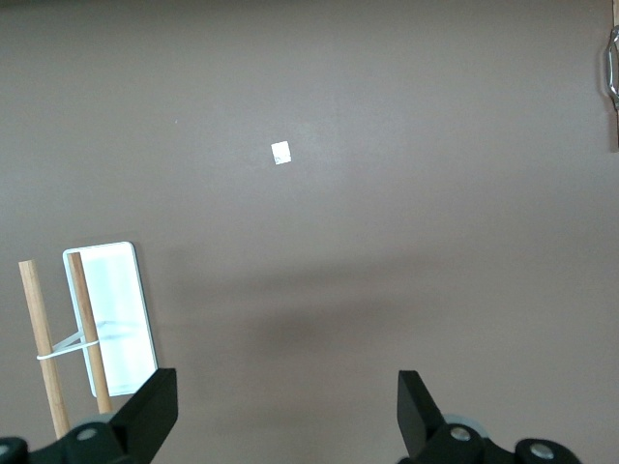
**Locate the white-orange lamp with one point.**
I can't find the white-orange lamp in this picture.

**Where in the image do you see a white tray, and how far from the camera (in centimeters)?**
x=108, y=310, 57.5 cm

